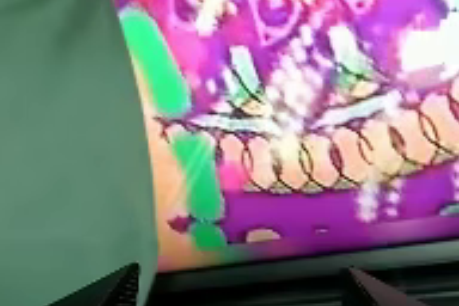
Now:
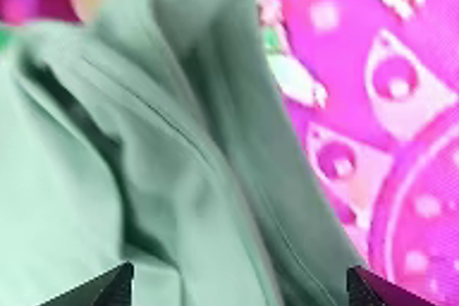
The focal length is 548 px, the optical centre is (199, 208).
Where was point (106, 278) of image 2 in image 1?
on the gripper
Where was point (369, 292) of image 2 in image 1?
on the gripper
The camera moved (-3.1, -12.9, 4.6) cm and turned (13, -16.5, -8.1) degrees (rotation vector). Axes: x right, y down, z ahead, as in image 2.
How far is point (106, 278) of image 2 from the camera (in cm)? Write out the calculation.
Match in image 1: it moves with the camera, so can't triangulate
Depth by eye ≈ 15.2 cm
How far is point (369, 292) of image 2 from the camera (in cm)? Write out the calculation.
Match in image 1: it moves with the camera, so can't triangulate
Depth by eye ≈ 14.5 cm
